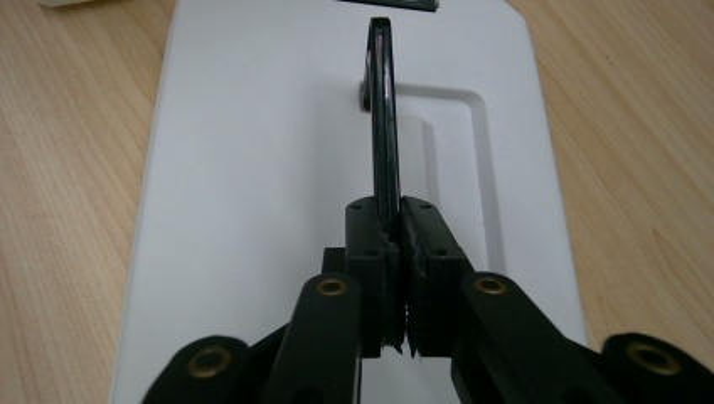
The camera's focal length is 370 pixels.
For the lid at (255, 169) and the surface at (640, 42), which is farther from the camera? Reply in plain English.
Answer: Between the lid at (255, 169) and the surface at (640, 42), the greater distance from the camera belongs to the surface at (640, 42).
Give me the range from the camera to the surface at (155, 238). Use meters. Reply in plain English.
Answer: Measured from the camera, the surface at (155, 238) is 0.136 m away.
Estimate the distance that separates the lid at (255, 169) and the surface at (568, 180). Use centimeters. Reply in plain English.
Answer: The Euclidean distance from the lid at (255, 169) to the surface at (568, 180) measures 16.9 cm.
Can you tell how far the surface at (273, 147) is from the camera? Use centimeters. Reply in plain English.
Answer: The camera is separated from the surface at (273, 147) by 15.6 cm.
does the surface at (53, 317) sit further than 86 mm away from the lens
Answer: Yes
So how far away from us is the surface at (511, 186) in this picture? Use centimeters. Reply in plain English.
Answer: From the lens, the surface at (511, 186) is about 16.5 cm away.
